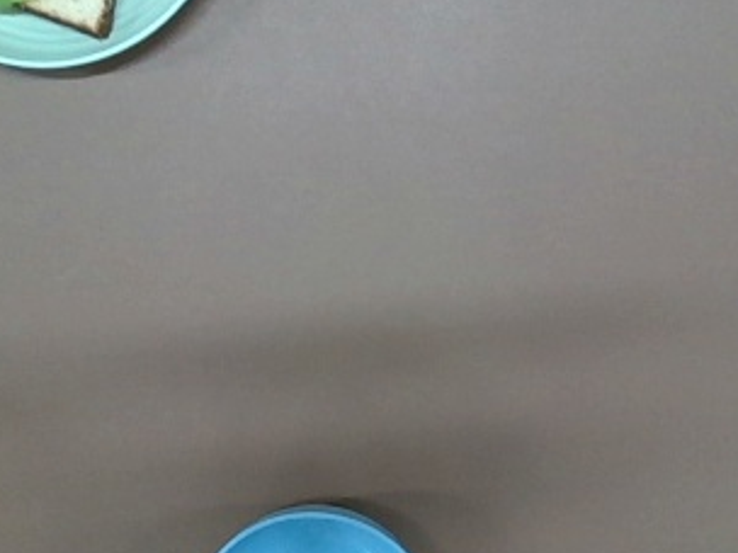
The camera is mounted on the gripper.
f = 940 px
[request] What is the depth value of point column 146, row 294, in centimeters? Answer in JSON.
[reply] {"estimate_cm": 53.9}
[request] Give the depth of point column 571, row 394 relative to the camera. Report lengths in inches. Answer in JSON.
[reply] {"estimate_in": 21.5}
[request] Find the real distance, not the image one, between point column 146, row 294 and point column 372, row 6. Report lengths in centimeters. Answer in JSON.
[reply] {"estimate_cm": 20.5}
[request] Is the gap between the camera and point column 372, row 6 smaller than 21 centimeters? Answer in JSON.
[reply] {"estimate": false}
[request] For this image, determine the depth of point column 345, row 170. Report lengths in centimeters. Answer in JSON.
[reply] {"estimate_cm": 52.8}
